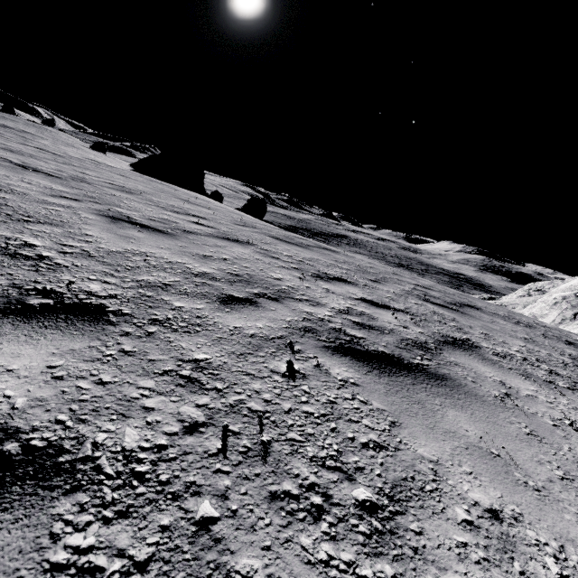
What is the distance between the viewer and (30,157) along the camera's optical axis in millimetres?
8492

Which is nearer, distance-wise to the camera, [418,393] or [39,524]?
[39,524]

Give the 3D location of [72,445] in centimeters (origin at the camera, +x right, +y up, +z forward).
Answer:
(-77, -56, 103)

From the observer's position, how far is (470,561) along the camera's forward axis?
1.05m

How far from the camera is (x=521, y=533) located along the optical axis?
4.03 ft

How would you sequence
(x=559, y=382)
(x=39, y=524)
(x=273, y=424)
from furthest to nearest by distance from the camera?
(x=559, y=382) → (x=273, y=424) → (x=39, y=524)

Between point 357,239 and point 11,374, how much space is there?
76.1m

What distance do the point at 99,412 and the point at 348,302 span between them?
3.16m

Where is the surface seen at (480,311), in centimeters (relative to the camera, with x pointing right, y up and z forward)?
(447, -52, 677)

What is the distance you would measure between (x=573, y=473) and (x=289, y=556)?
6.26 feet

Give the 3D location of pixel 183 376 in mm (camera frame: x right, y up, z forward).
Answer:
(-561, -464, 1540)

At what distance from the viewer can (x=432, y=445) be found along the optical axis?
1.59 m

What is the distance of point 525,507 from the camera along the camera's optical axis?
1372 millimetres

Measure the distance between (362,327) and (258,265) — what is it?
74.2 inches

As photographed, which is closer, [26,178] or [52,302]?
[52,302]

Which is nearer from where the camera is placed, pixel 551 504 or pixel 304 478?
pixel 304 478

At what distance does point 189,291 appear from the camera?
2635 millimetres

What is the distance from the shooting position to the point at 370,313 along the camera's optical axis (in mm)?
3689

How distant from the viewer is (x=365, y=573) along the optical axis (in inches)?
36.1

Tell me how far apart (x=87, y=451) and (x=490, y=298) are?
29.6 metres

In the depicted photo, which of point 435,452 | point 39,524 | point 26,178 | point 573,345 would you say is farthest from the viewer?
point 573,345

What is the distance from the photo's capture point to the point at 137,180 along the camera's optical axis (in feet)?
39.3

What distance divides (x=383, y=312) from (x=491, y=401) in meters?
1.79
